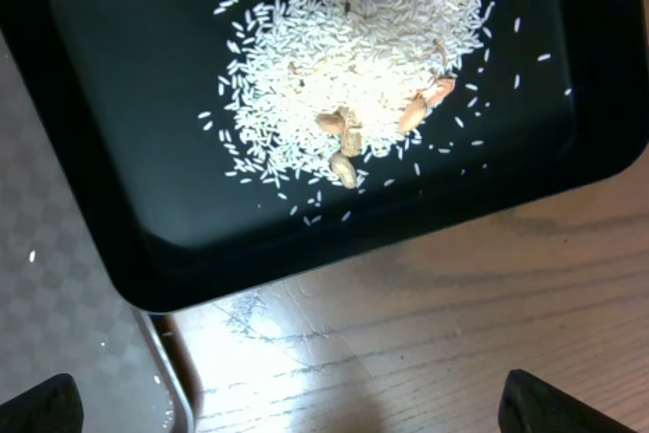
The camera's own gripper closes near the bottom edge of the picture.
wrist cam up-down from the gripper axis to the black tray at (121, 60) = Up: 6 centimeters
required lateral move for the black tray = Left
